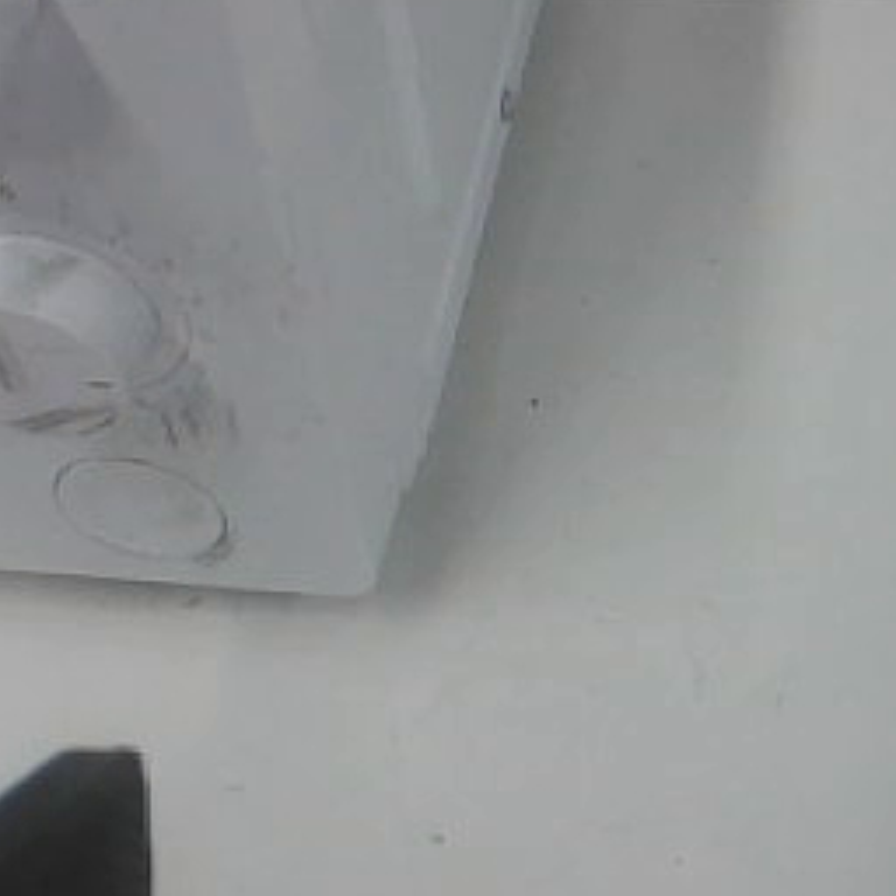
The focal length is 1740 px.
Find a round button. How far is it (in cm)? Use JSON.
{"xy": [141, 509], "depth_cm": 36.9}
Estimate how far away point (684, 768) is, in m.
0.381
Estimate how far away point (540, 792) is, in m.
0.377
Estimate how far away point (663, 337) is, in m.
0.463
